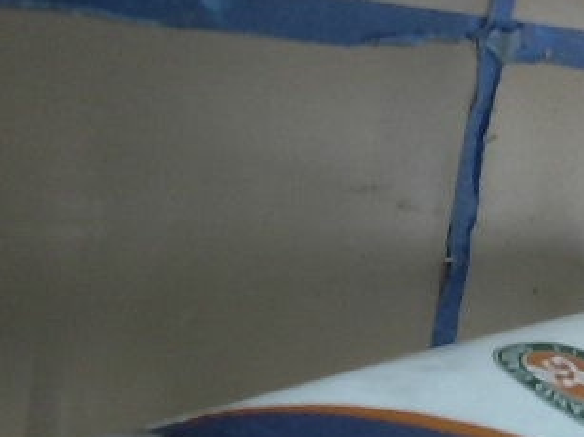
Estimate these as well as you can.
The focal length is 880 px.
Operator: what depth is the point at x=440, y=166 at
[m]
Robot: ~0.213 metres
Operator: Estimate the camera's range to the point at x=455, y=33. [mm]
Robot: ~205 millimetres
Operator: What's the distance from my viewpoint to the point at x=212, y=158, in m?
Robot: ~0.174 metres
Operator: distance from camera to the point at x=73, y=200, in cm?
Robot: ~15.9 centimetres
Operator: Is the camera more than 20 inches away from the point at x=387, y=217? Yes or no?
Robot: no
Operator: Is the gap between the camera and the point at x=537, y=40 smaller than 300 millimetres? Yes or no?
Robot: yes
